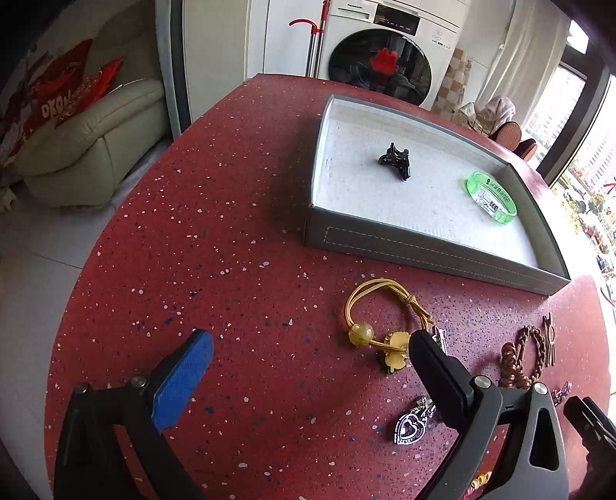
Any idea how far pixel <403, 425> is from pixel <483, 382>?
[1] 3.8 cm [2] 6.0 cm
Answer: 2
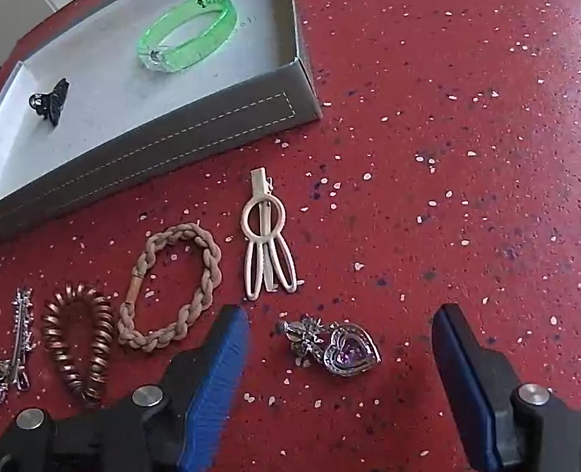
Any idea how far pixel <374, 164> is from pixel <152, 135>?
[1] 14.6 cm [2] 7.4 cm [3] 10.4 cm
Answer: 3
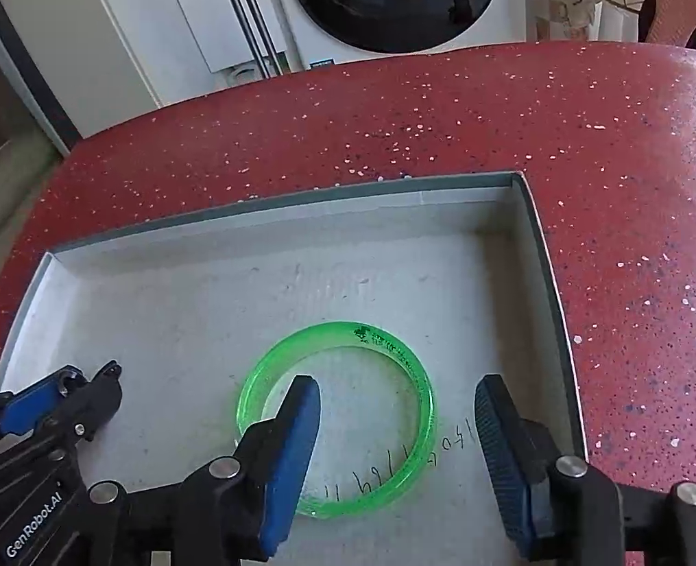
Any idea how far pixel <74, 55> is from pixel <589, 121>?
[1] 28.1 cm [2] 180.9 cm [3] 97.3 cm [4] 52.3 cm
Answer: 3
